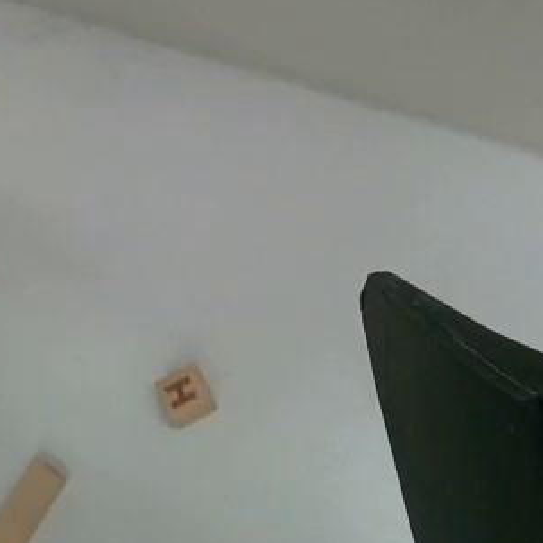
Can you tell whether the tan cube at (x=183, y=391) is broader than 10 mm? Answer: Yes
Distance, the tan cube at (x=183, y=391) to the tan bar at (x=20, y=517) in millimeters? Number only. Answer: 137
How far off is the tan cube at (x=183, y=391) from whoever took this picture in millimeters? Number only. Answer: 463
